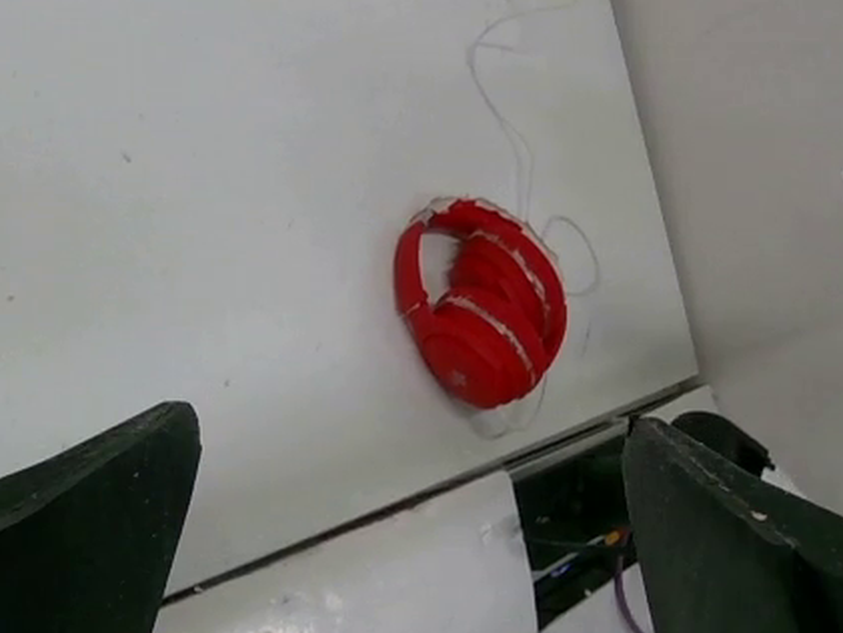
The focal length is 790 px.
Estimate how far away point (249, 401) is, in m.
0.454
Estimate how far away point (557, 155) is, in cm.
75.6
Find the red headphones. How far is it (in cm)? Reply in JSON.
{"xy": [489, 339], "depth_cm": 52.0}
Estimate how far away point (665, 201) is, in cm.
91.8
